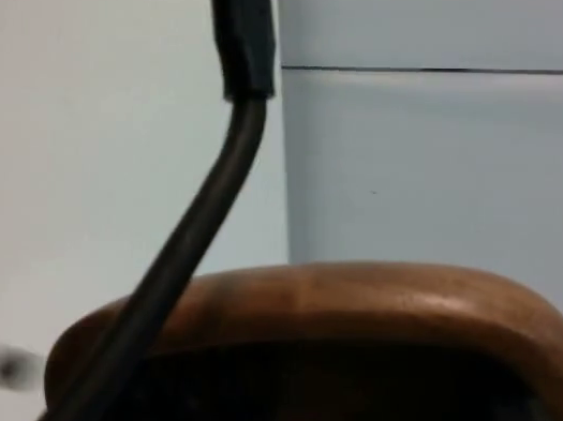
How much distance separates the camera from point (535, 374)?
9.5cm

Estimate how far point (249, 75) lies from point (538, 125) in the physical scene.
43.3cm

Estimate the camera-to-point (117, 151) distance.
44.9cm

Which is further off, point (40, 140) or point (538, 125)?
Point (538, 125)

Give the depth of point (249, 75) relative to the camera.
10.2cm

